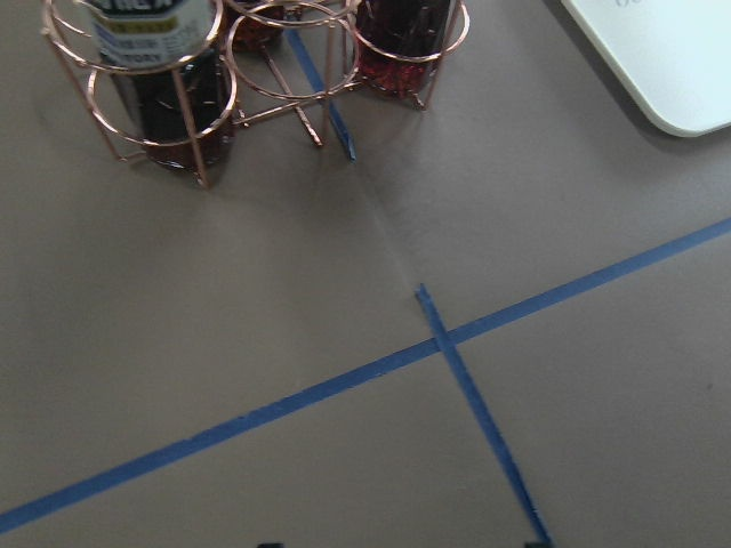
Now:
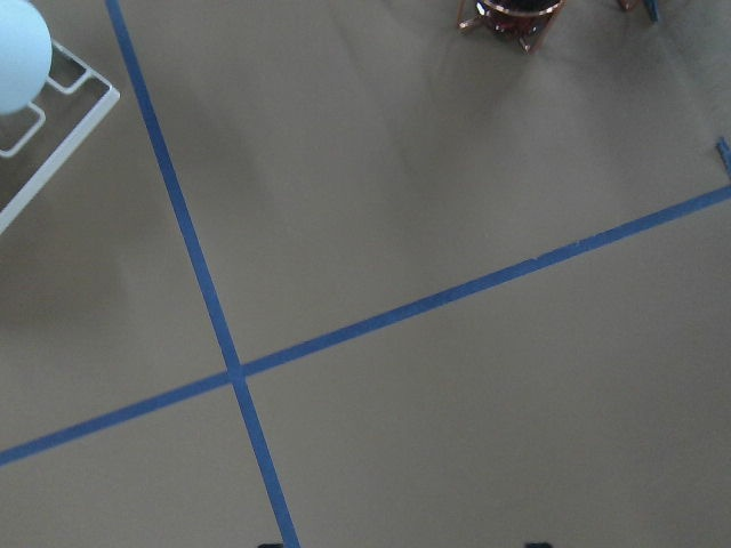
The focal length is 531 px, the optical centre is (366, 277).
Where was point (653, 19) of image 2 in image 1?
[350, 159]
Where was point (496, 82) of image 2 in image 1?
[163, 224]
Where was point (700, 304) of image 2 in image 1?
[397, 490]
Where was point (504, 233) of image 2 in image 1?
[151, 407]
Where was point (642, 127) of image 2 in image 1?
[332, 273]
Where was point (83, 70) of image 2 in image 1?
out of view
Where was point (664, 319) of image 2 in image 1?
[351, 514]
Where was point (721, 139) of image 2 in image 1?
[421, 286]
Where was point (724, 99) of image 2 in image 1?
[425, 242]
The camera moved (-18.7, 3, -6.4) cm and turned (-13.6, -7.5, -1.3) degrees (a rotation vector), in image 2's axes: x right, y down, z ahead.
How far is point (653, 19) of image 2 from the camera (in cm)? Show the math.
Same point in image 1: (350, 159)
Lens distortion: small
Corrected for the turn = (350, 159) rotated by (13.6, 7.5, 1.3) degrees = (426, 16)
Disparity in x = 426 − 653 = -227 px
Pixels from centre = 426 − 366 = 60 px
Depth = (focal length × move right − pixels from centre × move ahead) ÷ disparity = (531 × (-18.7) − 60 × (-6.4)) ÷ (-227) = (-9929.7 − (-384)) ÷ (-227) = -9545.7 ÷ (-227) = 42.1 cm
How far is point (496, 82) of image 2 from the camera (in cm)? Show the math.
Same point in image 1: (163, 224)
Lens distortion: small
Corrected for the turn = (163, 224) rotated by (13.6, 7.5, 1.3) degrees = (234, 92)
Disparity in x = 234 − 496 = -262 px
Pixels from centre = 234 − 366 = -132 px
Depth = (focal length × move right − pixels from centre × move ahead) ÷ disparity = (531 × (-18.7) − (-132) × (-6.4)) ÷ (-262) = (-9929.7 − 844.8) ÷ (-262) = -10774.5 ÷ (-262) = 41.1 cm
